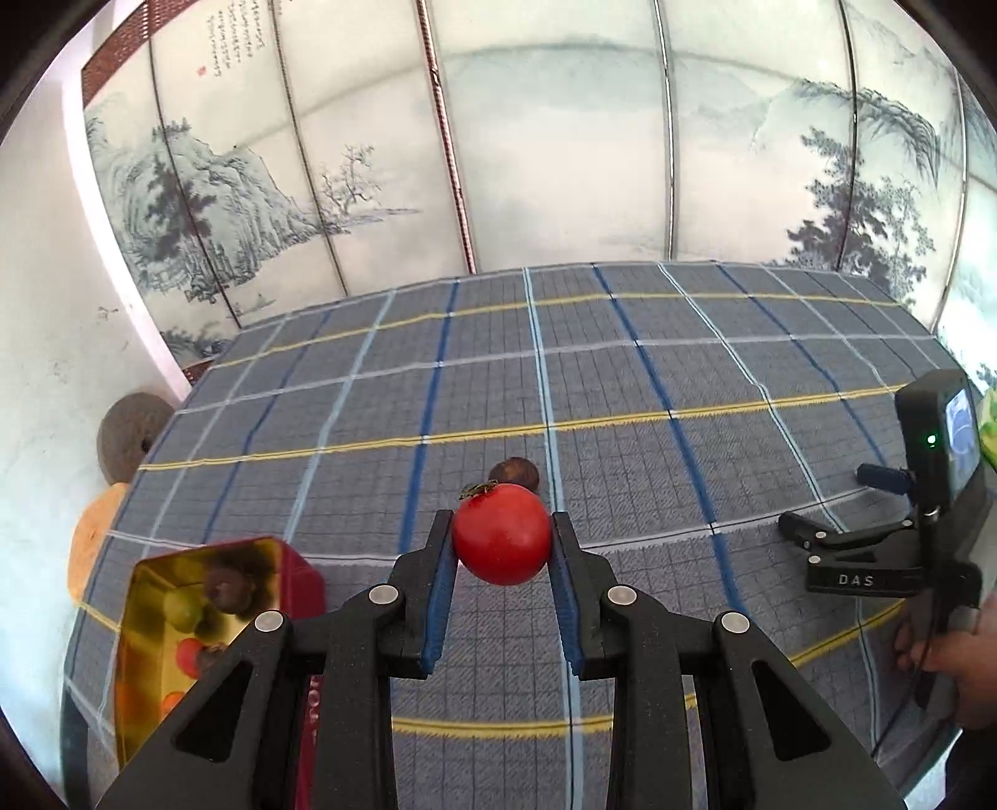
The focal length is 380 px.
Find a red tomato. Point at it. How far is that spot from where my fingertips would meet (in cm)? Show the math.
Where the fingertips would meet: at (499, 521), depth ≈ 13.1 cm
Red tomato: at (500, 529), depth ≈ 9.7 cm
Ahead = object depth - fingertip depth = 9.7 - 13.1 = -3.4 cm
Right of the fingertips ≈ 0.0 cm
Down from the fingertips ≈ -0.7 cm
Distance = sqrt(ahead^2 + right^2 + down^2) = sqrt((-3.4)^2 + 0.0^2 + (-0.7)^2) = 3.5 cm
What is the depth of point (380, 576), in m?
0.23
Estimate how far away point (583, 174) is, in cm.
70.8
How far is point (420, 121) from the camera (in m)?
0.64
